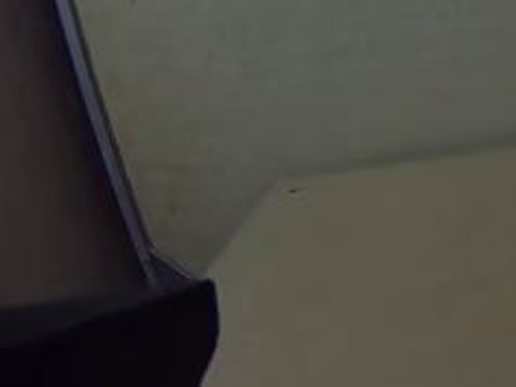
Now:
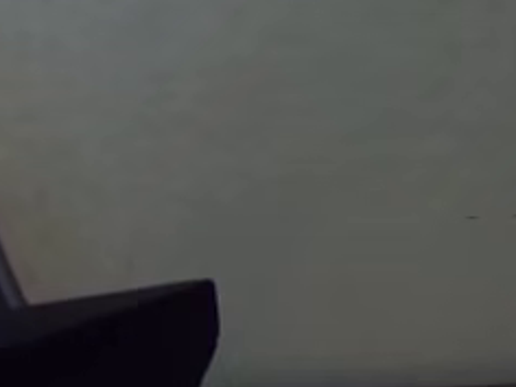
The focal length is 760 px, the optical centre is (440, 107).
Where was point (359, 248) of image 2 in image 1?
[420, 6]
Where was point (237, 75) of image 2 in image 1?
out of view
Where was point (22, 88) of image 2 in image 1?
out of view
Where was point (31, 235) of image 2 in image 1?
[121, 41]
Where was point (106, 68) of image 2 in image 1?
out of view
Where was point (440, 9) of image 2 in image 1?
out of view
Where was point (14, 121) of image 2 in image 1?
out of view
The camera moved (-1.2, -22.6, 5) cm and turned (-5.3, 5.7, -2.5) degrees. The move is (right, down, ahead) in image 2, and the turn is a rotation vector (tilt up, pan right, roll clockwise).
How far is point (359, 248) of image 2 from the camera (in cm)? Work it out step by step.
Match in image 1: (420, 6)
Lens distortion: small
Corrected for the turn = (420, 6) rotated by (5.3, -5.7, 2.5) degrees = (349, -70)
Disparity in y = -70 - 248 = -318 px
Pixels from centre = -70 - 107 = -177 px
Depth = (focal length · move down - pixels from centre · move ahead) / disparity = (760 · (-22.6) - (-177) · 5) / (-318) = (-17176 - (-885)) / (-318) = -16291 / (-318) = 51.2 cm
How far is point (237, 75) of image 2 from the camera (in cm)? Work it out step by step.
Match in image 1: out of view, so can't triangulate
Estimated depth ≈ 46.8 cm
